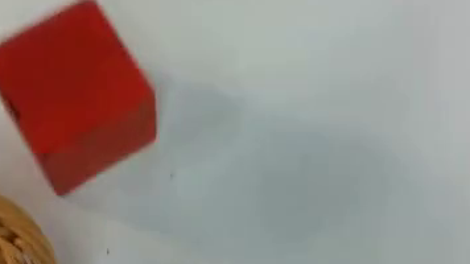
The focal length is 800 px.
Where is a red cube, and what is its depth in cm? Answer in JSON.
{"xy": [78, 98], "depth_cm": 29.1}
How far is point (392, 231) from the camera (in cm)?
33.0
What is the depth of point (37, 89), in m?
0.29
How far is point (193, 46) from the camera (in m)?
0.35
